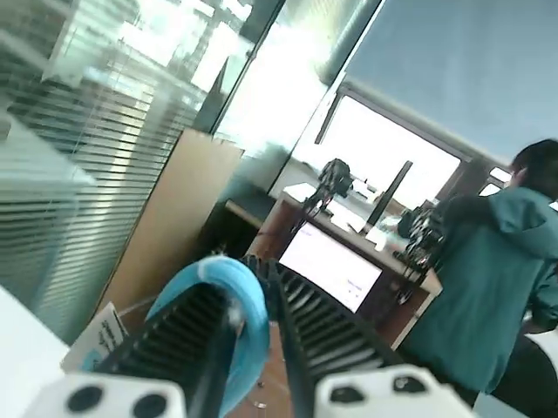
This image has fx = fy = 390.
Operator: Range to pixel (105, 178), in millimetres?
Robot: 980
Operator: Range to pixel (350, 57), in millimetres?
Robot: 1831
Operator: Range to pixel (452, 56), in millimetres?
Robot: 1705
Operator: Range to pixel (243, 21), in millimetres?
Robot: 1054
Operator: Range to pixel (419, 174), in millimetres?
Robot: 1949
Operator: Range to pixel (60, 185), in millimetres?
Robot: 889
